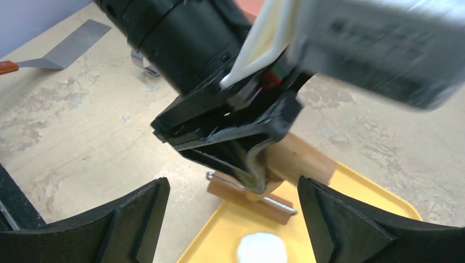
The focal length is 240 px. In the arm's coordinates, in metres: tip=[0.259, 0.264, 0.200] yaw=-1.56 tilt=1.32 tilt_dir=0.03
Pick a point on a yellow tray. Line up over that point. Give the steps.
Yellow tray: at (233, 222)
Where the gripper would land: (233, 176)
Offset right in the image: about -0.017 m
Offset up in the image: about 0.002 m
Image right, in the arm's axes = (cos(yaw), sin(yaw)) = (cos(-1.56), sin(-1.56)) = (0.011, -1.000)
Image up, in the arm's axes = (-sin(yaw), cos(yaw)) = (1.000, 0.011)
Move = offset right * image right + offset up * image up = -0.017 * (0.011, -1.000) + 0.002 * (1.000, 0.011) = (0.002, 0.017) m
Target = tip + move = (0.259, 0.264) + (0.002, 0.017) = (0.261, 0.281) m
Length of the move = sqrt(0.002^2 + 0.017^2) = 0.017 m
Lined up before the move (within 0.02 m)? 0.017 < 0.02, so yes
